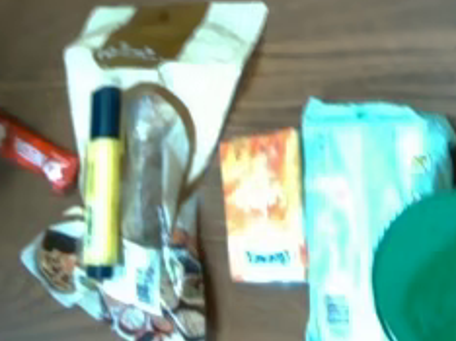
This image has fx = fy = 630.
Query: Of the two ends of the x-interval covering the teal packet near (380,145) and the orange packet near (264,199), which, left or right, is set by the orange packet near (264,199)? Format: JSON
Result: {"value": "left"}
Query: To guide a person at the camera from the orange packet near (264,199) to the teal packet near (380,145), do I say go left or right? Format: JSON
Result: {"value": "right"}
